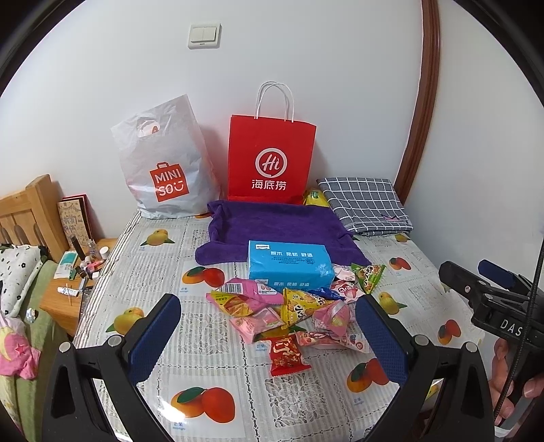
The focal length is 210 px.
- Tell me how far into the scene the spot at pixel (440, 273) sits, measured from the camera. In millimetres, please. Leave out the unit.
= 129
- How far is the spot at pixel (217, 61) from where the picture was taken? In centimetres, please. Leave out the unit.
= 41.6
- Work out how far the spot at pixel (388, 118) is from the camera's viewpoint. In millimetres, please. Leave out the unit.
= 581
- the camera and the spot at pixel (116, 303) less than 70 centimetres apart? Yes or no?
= Yes.
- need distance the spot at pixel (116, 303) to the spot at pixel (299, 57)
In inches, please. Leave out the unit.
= 29.5
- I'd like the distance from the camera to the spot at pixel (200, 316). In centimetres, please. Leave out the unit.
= 31.4
